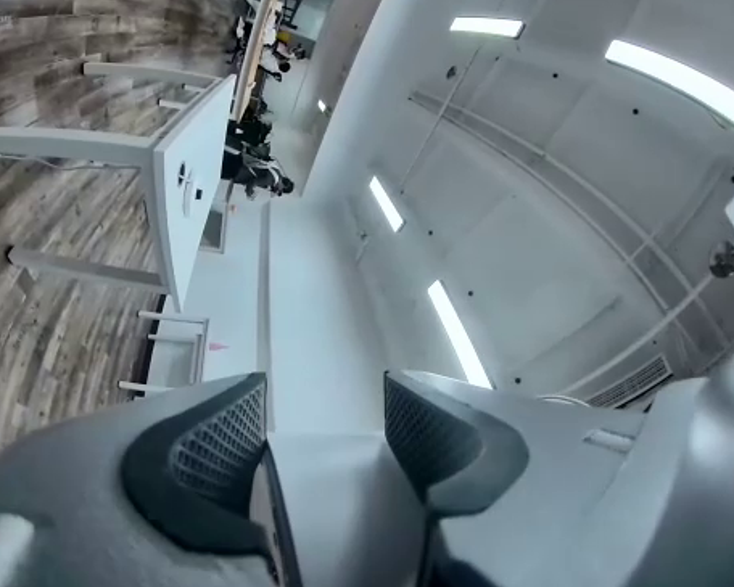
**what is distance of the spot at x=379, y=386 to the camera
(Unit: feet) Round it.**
Maybe 10 feet.

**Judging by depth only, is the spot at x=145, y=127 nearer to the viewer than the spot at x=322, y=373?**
Yes.

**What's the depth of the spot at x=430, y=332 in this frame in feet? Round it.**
Depth: 10 feet.

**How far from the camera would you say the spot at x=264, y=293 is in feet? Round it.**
Approximately 10 feet.

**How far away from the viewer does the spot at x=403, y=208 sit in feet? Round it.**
It's 12 feet away.

